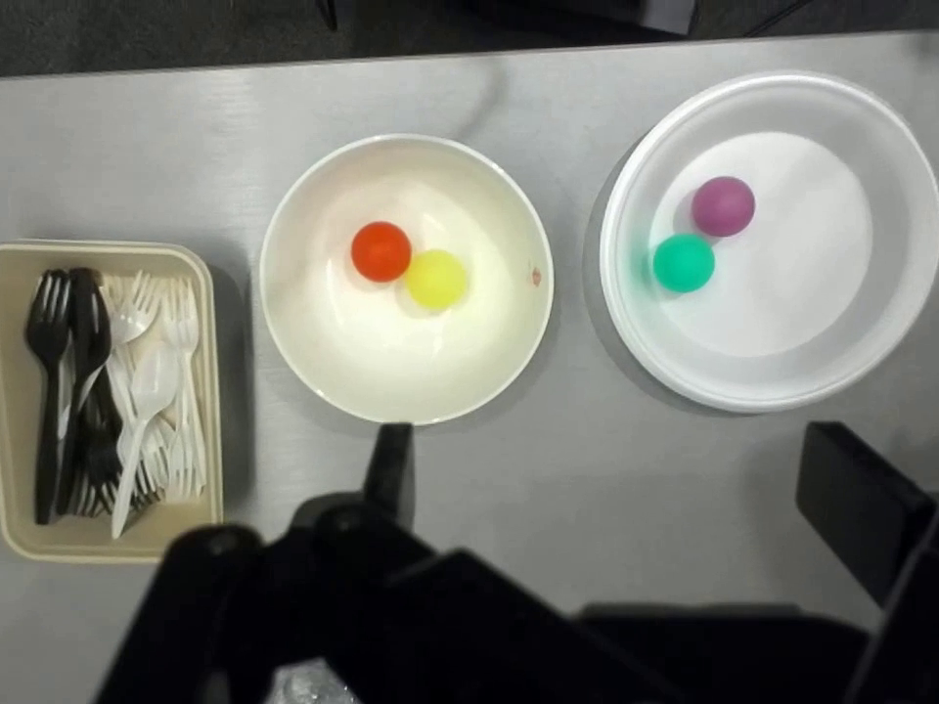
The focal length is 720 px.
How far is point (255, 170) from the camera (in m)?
0.493
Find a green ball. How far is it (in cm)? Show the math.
Location: (685, 255)
Opposite edges: (653, 263), (714, 263)
Size in pixels = 714 − 653 = 61 px
Actual size ≈ 3.9 cm
Depth = focal length × actual size ÷ size in pixels = 720 × 3.9 ÷ 61 = 46.0 cm
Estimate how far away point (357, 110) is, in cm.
48.5
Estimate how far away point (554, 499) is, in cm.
54.4
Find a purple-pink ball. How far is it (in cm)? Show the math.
Location: (724, 206)
Opposite edges: (692, 206), (754, 206)
Size in pixels = 754 − 692 = 62 px
Actual size ≈ 3.9 cm
Depth = focal length × actual size ÷ size in pixels = 720 × 3.9 ÷ 62 = 45.3 cm
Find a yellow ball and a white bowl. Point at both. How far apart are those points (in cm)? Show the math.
Yellow ball: at (437, 275), depth ≈ 46.6 cm
White bowl: at (403, 363), depth ≈ 49.6 cm
Gap in the image plane ≈ 6.3 cm
Depth gap = 49.6 − 46.6 = 3.0 cm
Total distance = √(gap in the image plane² + depth gap²) = √(6.3² + 3.0²) = 7.0 cm
